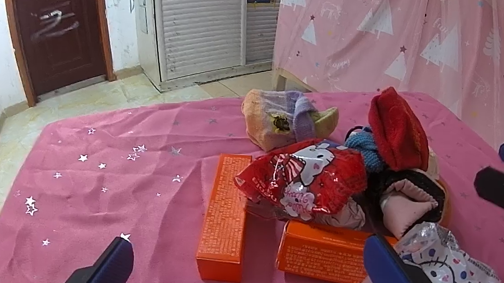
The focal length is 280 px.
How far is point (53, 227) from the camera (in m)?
0.17
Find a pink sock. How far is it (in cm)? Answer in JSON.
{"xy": [403, 207], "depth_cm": 14.9}
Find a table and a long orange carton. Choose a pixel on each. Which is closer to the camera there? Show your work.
Table: at (136, 197), depth ≈ 20.0 cm
Long orange carton: at (224, 214), depth ≈ 16.1 cm
Comparison: 16.1 < 20.0
Closer: long orange carton
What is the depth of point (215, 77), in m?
2.30
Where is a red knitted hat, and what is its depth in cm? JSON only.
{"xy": [398, 132], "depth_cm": 15.7}
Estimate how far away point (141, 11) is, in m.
1.89
